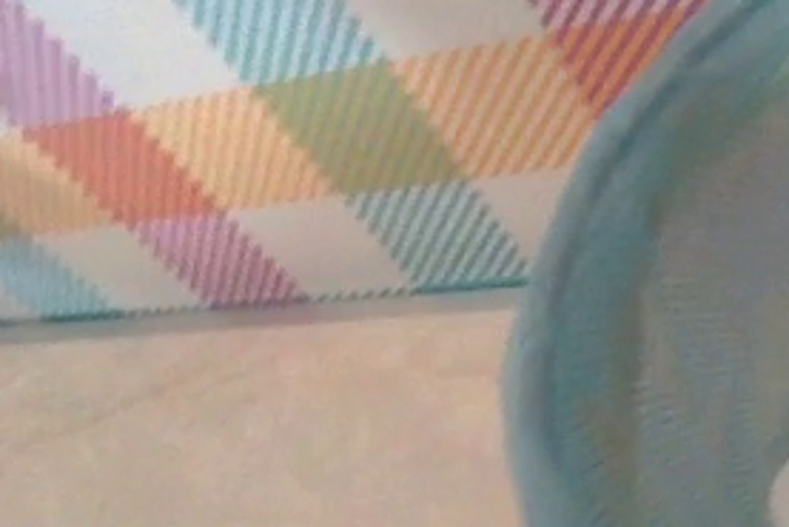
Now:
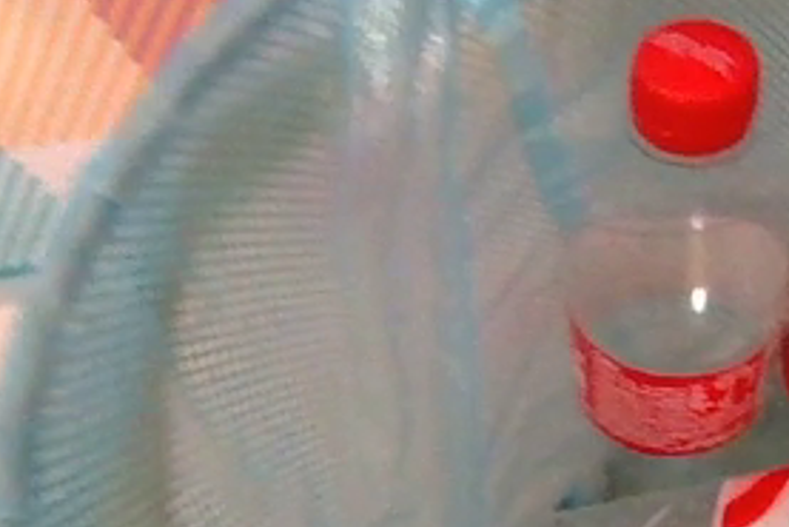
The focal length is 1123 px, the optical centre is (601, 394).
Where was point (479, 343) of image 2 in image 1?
out of view
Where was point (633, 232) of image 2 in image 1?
out of view
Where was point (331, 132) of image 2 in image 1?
out of view
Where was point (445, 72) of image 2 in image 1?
out of view
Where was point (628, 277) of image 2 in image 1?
out of view
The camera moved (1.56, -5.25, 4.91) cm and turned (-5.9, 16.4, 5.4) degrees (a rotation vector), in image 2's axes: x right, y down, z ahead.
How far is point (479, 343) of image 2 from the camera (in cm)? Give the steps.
Same point in image 1: out of view, so can't triangulate
Estimated depth ≈ 30.7 cm
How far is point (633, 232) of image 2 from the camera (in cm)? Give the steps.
Same point in image 1: out of view, so can't triangulate
Estimated depth ≈ 30.1 cm
